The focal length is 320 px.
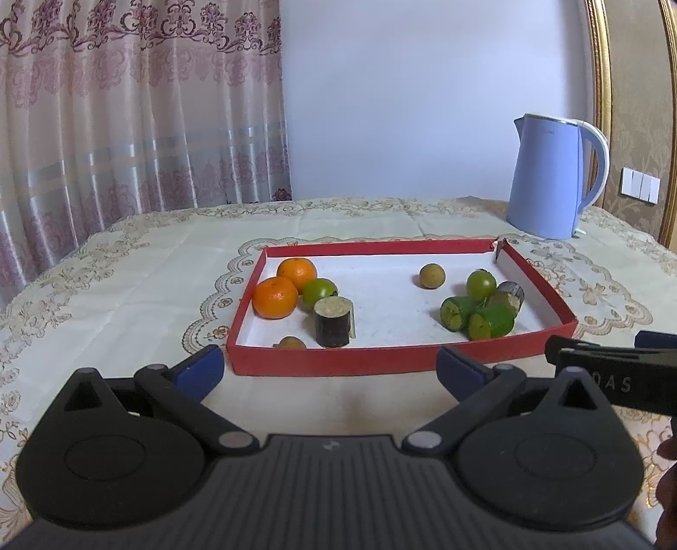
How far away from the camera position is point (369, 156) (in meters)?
1.222

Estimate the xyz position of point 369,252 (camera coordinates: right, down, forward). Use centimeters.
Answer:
(3.9, -2.8, 39.9)

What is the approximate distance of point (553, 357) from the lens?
0.522ft

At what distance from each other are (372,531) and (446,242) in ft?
1.287

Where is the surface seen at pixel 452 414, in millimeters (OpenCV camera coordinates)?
(28, 34, 70)

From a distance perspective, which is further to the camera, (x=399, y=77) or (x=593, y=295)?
(x=399, y=77)

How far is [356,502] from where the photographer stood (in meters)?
0.044

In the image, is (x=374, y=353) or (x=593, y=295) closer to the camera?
(x=374, y=353)

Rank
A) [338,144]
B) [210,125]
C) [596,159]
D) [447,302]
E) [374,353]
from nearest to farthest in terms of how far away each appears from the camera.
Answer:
1. [374,353]
2. [447,302]
3. [596,159]
4. [210,125]
5. [338,144]

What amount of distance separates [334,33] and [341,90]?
0.259 metres

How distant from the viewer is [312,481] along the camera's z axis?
4.9cm

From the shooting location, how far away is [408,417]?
209 mm

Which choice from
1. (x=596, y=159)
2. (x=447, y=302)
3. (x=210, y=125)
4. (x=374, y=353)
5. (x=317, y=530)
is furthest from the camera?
(x=210, y=125)

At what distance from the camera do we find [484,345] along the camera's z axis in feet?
0.754

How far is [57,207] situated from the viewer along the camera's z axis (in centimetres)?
55.0

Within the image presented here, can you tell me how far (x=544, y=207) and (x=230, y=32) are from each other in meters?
1.227

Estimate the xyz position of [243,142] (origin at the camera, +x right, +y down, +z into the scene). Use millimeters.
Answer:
(-376, -524, 1165)

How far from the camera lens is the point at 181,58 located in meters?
0.748

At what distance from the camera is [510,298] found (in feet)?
0.930

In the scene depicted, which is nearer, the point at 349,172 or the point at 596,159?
the point at 596,159

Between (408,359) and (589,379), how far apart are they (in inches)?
6.56

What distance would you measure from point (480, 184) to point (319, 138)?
674 millimetres

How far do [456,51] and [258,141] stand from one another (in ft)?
2.816
